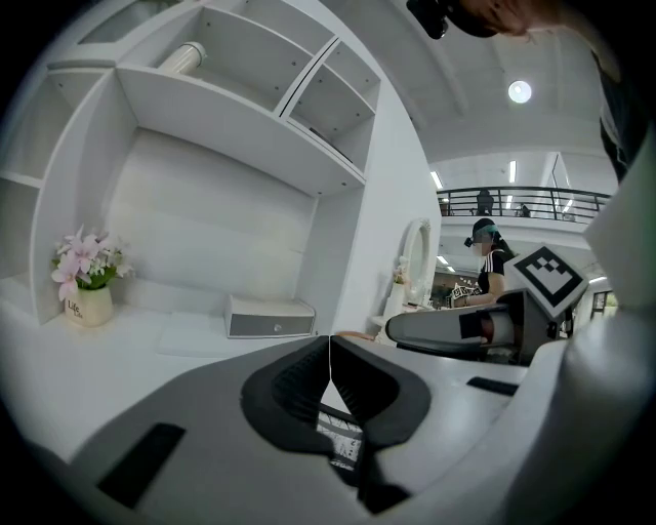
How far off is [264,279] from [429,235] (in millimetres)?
1415

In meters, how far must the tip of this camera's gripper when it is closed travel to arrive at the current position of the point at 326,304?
0.339

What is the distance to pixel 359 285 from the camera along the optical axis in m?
0.819

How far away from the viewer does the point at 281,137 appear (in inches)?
11.31

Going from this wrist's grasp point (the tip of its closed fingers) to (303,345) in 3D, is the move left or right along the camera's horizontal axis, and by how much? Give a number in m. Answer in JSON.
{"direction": "left", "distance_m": 0.024}

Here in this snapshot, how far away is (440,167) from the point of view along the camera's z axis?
3551 mm

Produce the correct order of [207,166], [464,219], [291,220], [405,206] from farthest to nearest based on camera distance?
[464,219] → [405,206] → [291,220] → [207,166]

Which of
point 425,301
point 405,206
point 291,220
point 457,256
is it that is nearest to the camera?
point 291,220

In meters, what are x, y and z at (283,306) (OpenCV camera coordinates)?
(-0.138, 0.135, 0.464)

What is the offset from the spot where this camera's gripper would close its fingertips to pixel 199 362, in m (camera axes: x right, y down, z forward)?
(-0.254, 0.138, 0.106)

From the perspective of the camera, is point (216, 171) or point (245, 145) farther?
point (216, 171)

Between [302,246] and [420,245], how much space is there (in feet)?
4.047

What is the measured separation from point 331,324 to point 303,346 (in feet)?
1.107

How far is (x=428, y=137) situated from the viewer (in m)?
3.142

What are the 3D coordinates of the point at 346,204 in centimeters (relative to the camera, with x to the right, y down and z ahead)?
(6.0, -18.2, 46.3)

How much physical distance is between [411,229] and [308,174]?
951mm

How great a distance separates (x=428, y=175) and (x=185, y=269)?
7.139ft

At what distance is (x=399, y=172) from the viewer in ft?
3.254

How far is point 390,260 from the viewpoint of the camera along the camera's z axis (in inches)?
39.15

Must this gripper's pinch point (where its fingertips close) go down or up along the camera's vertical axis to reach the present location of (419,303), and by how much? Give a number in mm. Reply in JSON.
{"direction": "down", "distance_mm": 327}

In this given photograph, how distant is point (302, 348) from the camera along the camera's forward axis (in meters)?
0.091

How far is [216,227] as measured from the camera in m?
0.402

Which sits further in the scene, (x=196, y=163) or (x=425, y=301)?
(x=425, y=301)

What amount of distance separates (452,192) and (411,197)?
3446mm

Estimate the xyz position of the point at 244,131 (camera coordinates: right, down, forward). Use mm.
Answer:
(-194, -307, 272)

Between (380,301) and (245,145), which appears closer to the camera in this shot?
(245,145)

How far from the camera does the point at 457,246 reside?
10.933ft
